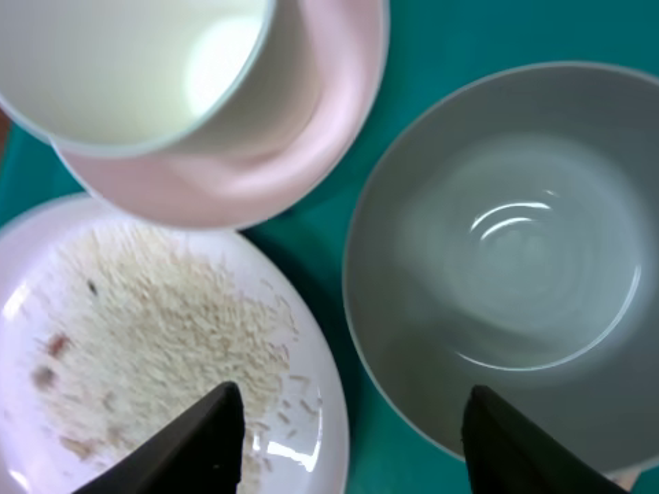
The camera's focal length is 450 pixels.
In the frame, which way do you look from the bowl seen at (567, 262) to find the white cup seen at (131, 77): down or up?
up
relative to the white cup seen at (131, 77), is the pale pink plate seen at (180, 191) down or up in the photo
down
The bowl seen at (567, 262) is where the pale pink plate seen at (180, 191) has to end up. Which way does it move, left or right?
right
